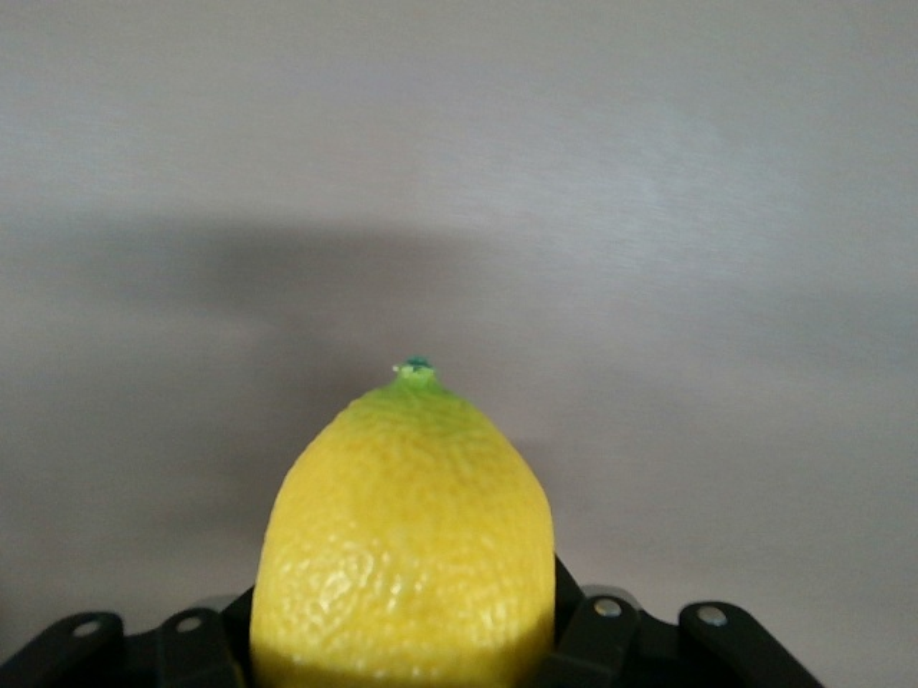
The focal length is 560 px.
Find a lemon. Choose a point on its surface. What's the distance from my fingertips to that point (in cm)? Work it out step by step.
Where the fingertips would meet: pixel (425, 548), depth ≈ 16.4 cm
Lemon: pixel (406, 566), depth ≈ 9.2 cm
Forward = object depth - fingertip depth = 9.2 - 16.4 = -7.2 cm
Right of the fingertips ≈ 0.2 cm
Down from the fingertips ≈ -2.3 cm
Total distance = √(forward² + right² + down²) = √((-7.2)² + 0.2² + (-2.3)²) = 7.6 cm
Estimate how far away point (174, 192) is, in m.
0.203
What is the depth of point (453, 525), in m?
0.097
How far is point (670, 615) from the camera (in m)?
0.105
